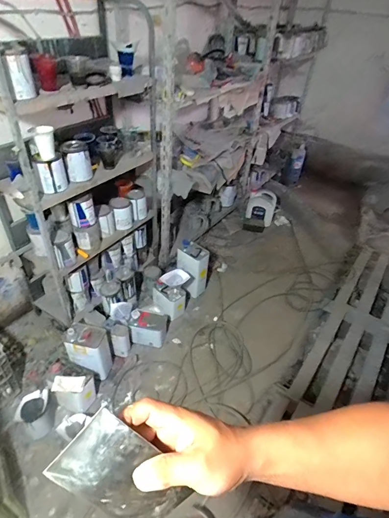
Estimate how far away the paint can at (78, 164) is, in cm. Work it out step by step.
Edge pixels: (71, 140), (83, 182)
Actual size ≈ 17.6 cm
Apparent size = √((83 − 71)² + (182 − 140)²) = 44 px
Focal length ≈ 330 px
Distance = focal length × actual size / apparent size = 330 × 17.6 / 44 = 132.0 cm
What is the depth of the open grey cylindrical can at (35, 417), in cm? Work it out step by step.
Edge pixels: (37, 389), (37, 439)
Actual size ≈ 19.7 cm
Apparent size = 439 − 389 = 50 px
Distance = focal length × actual size / apparent size = 330 × 19.7 / 50 = 130.0 cm
